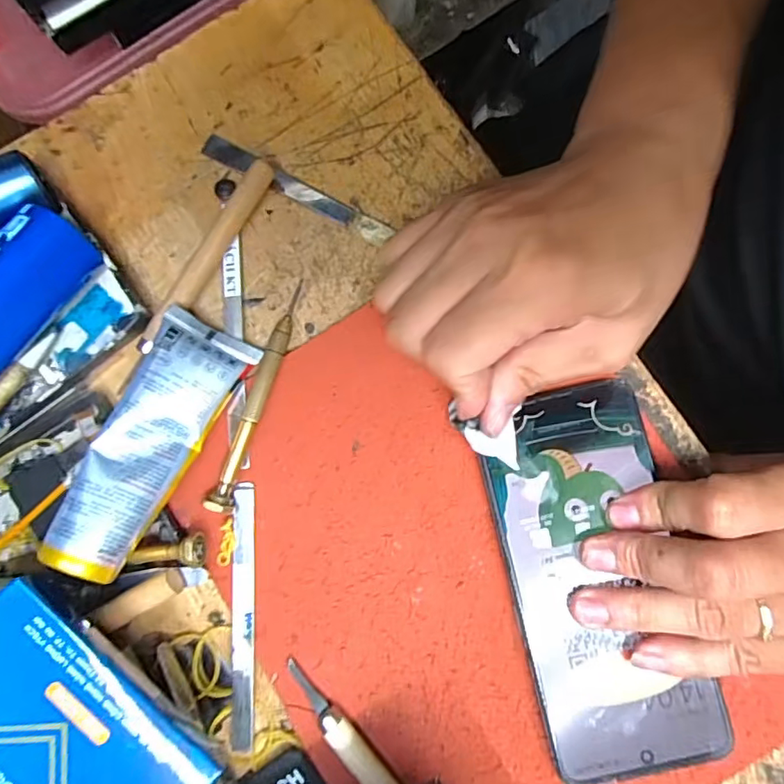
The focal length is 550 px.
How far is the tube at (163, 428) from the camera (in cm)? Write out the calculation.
Edges: (216, 329), (75, 577)
Physical size parallel to the image plane ≈ 12.3 cm
Apparent size = √((216 - 75)² + (577 - 329)²) = 285 px
Depth = focal length × physical size / apparent size = 550 × 12.3 / 285 = 23.7 cm
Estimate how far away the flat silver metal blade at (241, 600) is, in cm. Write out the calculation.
Edges: (243, 482), (243, 753)
Physical size parallel to the image plane ≈ 11.8 cm
Apparent size = 753 - 482 = 271 px
Depth = focal length × physical size / apparent size = 550 × 11.8 / 271 = 23.9 cm
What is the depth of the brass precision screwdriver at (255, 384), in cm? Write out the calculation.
Edges: (301, 281), (215, 511)
Physical size parallel to the image plane ≈ 11.3 cm
Apparent size = √((301 - 215)² + (511 - 281)²) = 246 px
Depth = focal length × physical size / apparent size = 550 × 11.3 / 246 = 25.3 cm
